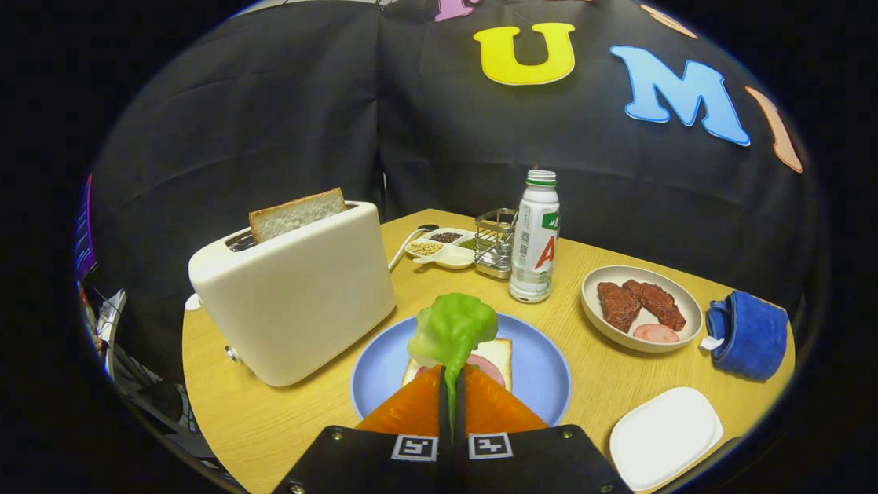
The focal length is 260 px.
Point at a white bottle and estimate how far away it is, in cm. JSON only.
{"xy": [535, 240], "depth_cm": 30.9}
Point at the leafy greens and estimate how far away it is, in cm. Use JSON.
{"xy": [453, 329], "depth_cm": 14.6}
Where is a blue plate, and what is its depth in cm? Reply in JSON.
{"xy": [545, 373], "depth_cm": 22.0}
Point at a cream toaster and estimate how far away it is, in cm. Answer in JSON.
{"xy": [294, 300], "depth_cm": 20.0}
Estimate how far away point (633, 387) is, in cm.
19.4
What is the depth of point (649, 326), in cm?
26.6
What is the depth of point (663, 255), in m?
0.456
